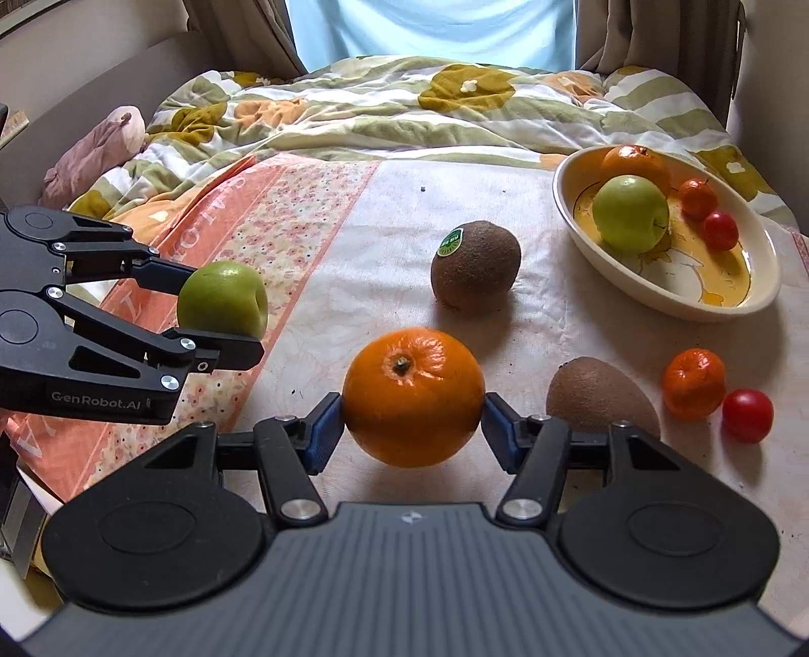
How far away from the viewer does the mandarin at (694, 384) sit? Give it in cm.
14.5 cm

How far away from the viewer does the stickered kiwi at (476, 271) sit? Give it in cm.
20.3 cm

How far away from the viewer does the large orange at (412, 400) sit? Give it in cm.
11.6 cm

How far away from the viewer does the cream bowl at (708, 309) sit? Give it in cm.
16.1 cm

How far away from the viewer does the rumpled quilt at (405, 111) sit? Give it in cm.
84.1 cm

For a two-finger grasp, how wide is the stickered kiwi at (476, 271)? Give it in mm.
48 mm

